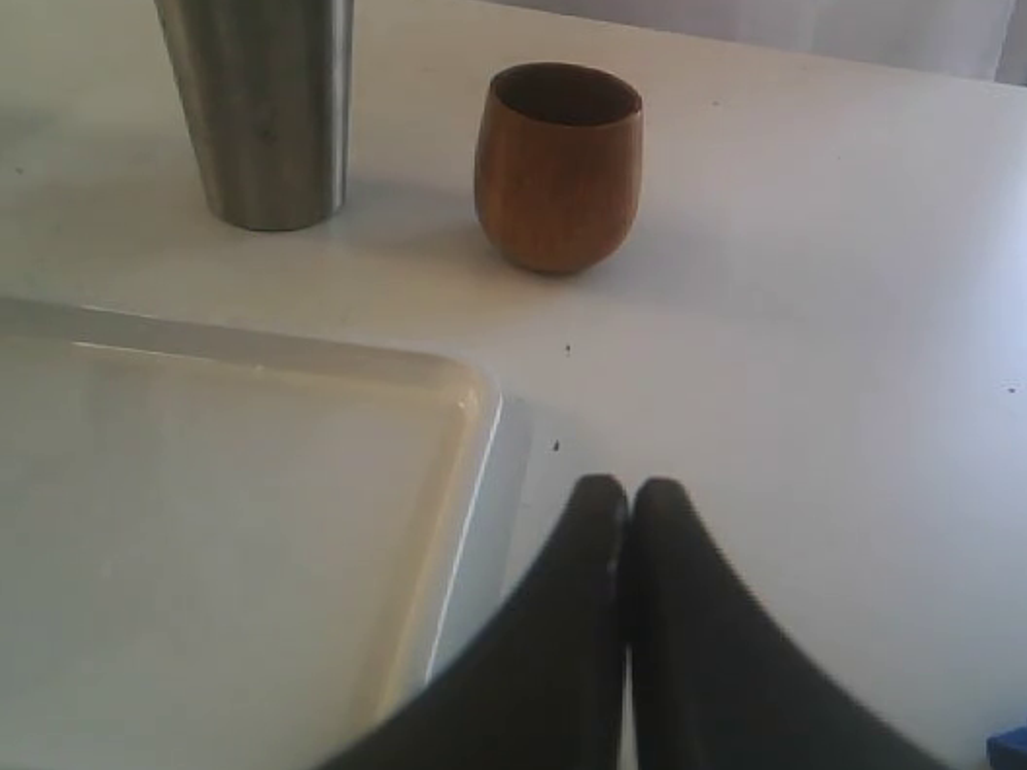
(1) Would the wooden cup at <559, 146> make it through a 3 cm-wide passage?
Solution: Nope.
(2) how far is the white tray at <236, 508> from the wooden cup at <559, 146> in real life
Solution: 18.2 cm.
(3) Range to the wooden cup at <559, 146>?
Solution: 39.0 cm.
